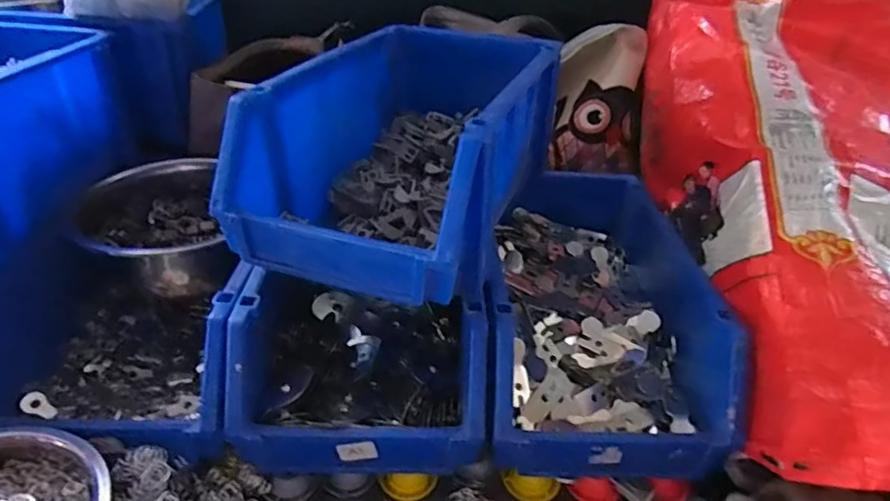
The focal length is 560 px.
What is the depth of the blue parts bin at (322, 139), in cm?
51.4
